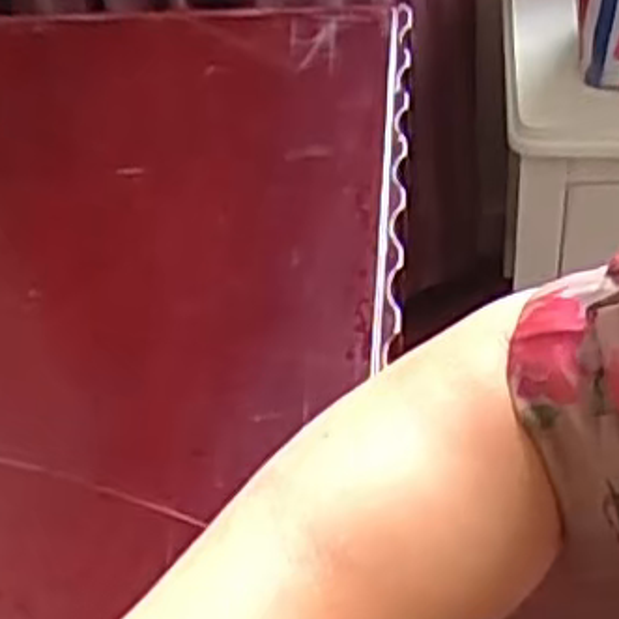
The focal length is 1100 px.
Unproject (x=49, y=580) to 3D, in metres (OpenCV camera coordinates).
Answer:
(-0.088, 0.092, 0.375)

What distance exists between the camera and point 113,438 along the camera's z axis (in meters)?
0.415

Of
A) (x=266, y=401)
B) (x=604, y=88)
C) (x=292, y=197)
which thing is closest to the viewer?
(x=266, y=401)

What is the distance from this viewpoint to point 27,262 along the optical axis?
0.495 m

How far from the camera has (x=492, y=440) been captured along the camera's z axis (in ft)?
1.071

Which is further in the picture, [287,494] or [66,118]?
[66,118]

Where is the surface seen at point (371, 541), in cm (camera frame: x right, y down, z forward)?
(1.7, 6.3, 29.8)

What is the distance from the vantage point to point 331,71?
58.6 centimetres

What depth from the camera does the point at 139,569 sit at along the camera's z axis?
0.371m

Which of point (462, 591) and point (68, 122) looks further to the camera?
point (68, 122)

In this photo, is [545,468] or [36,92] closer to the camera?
[545,468]

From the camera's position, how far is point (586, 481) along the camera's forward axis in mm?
328

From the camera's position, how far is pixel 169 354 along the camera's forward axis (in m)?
0.446

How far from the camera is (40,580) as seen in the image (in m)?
0.375

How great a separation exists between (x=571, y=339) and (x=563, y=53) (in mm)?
778

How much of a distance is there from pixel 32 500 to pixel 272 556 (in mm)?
135

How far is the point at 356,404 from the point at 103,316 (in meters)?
0.156

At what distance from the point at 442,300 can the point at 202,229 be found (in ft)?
3.327

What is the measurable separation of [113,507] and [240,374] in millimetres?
74

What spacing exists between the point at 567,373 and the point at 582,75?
771 millimetres

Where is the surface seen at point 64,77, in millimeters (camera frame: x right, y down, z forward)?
(-133, -126, 610)

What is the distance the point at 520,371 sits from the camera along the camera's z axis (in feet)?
1.086

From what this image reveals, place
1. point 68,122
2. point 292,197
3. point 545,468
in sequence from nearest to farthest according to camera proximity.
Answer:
point 545,468, point 292,197, point 68,122
